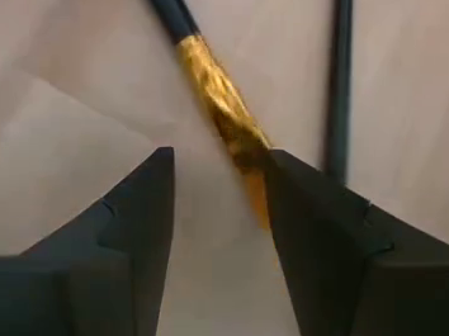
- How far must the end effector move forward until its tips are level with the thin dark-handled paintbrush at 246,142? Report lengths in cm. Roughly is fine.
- About 1 cm, forward only.
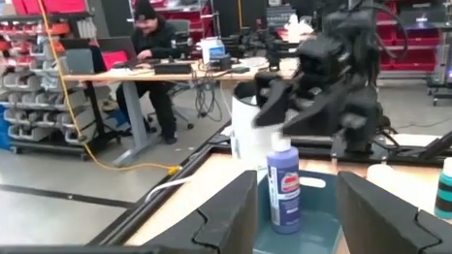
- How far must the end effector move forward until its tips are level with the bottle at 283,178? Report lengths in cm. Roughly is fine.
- About 32 cm, forward only.
